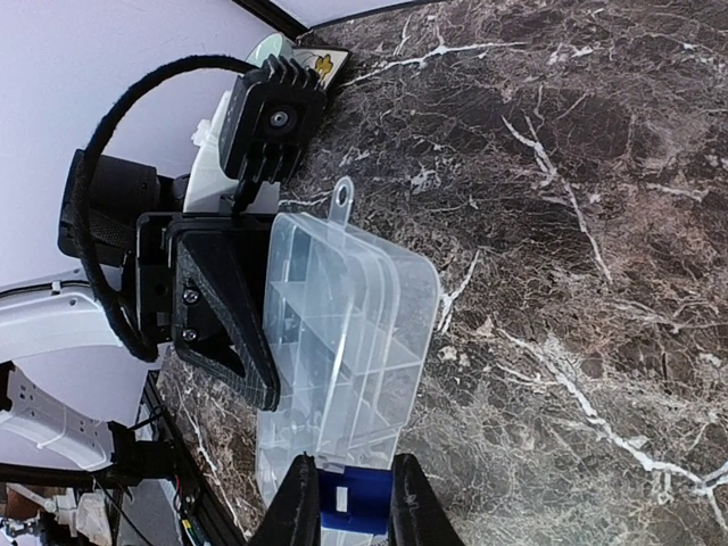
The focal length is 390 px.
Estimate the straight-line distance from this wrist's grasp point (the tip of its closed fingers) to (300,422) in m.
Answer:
0.032

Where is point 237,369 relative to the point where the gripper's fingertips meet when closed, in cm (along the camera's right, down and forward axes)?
(-4.6, -1.4, 5.3)

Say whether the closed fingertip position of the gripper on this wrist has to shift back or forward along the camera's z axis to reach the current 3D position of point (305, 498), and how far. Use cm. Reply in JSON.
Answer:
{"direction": "back", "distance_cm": 2.1}

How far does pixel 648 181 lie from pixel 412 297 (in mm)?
238

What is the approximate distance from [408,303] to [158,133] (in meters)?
0.653

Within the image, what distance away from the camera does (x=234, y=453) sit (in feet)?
1.448

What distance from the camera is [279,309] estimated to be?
0.130 metres

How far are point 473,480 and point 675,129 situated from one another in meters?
0.296

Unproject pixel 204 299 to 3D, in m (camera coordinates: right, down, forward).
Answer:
(-0.066, 0.011, 0.163)

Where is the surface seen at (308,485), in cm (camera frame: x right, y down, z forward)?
(-1.0, 4.7, 7.8)

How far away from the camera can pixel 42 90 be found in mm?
426

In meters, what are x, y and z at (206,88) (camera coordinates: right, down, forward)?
(-0.261, -0.330, 0.608)

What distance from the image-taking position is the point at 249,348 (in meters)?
0.135

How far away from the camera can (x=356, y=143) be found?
425 mm

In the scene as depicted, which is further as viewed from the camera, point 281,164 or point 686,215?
point 686,215

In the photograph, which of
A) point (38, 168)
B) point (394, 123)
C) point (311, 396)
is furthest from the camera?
point (38, 168)

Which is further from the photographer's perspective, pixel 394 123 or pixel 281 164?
pixel 394 123

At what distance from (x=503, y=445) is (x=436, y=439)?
5.5 cm

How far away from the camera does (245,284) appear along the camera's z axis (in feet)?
0.499

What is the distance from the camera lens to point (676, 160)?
19.8cm

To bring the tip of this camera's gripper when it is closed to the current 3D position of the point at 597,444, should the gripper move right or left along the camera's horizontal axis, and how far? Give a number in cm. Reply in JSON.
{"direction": "right", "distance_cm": 15.5}

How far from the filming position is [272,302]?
134 millimetres

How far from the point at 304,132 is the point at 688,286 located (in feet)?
0.797

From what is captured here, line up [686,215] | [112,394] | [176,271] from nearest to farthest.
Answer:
[176,271] < [686,215] < [112,394]

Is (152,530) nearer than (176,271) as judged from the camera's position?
No

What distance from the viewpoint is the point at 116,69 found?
49.6 cm

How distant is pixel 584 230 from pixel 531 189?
55 mm
